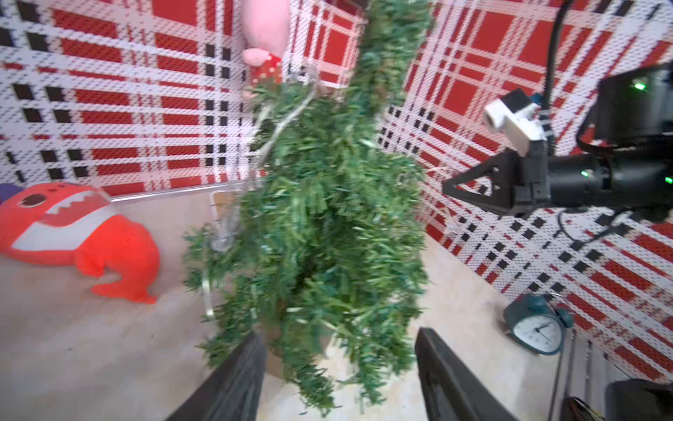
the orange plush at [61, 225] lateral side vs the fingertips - Left
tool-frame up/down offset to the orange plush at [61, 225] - Down 0.065 metres
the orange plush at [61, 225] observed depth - 0.299 metres
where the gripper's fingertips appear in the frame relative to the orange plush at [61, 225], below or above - Below
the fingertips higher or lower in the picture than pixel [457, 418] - Higher
